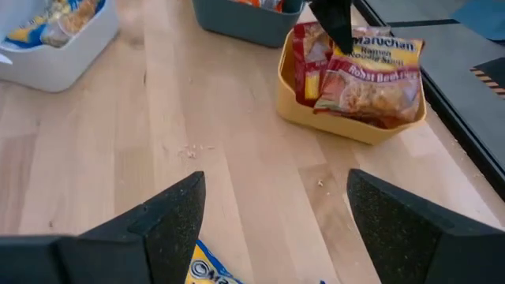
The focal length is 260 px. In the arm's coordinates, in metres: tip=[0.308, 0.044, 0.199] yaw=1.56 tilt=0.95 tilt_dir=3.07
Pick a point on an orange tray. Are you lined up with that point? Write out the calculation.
Orange tray: pixel (352, 128)
Where the gripper would land if it went straight down: (243, 263)
Offset right in the picture ≈ 0.151 m
Offset up in the picture ≈ 0.175 m
Picture right, in the arm's axes = (cos(yaw), sin(yaw)) = (cos(1.56), sin(1.56)) = (0.011, 1.000)
Picture up, in the arm's axes = (-sin(yaw), cos(yaw)) = (-1.000, 0.011)
Move = offset right × picture right + offset up × picture up = 0.151 × (0.011, 1.000) + 0.175 × (-1.000, 0.011) = (-0.173, 0.153) m
New position = tip + move = (0.308, 0.044) + (-0.173, 0.153) = (0.135, 0.197) m
Length of the move = √((-0.173)² + 0.153²) = 0.231 m
Lined up (within 0.02 m)? 0.231 ≥ 0.02, so no
